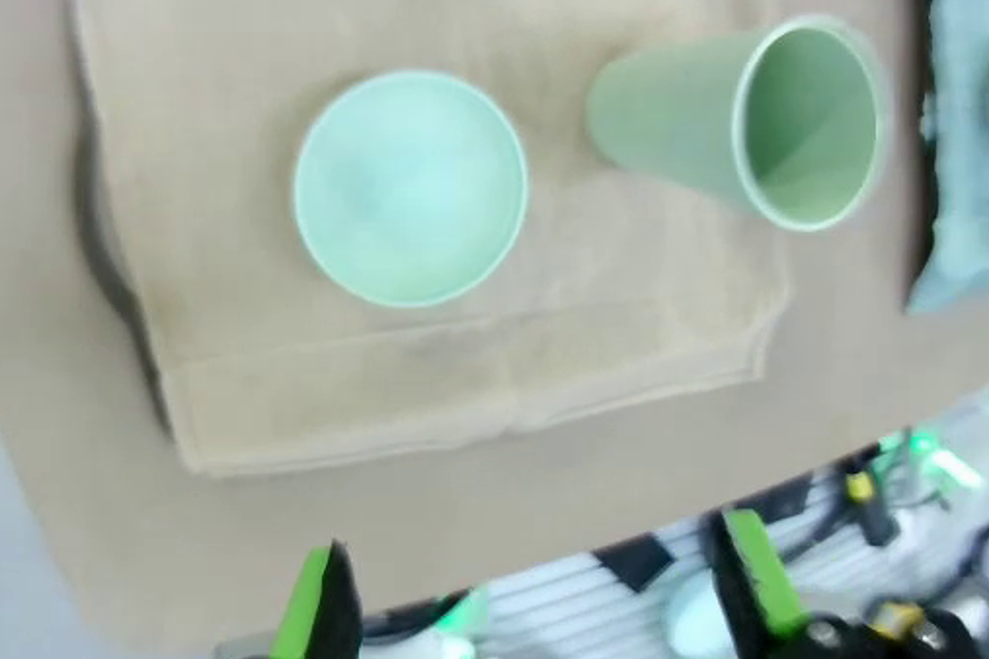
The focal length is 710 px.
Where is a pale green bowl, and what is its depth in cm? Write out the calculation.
Position in the image: (412, 190)
Endpoints: (291, 189), (527, 189)
Size in pixels = 527 - 291 = 236 px
Physical size ≈ 12.4 cm
Distance = focal length * physical size / size in pixels = 710 * 12.4 / 236 = 37.3 cm
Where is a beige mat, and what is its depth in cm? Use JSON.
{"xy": [432, 342], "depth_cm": 42.6}
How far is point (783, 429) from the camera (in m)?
0.570
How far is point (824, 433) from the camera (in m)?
0.588
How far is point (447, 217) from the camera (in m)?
0.376
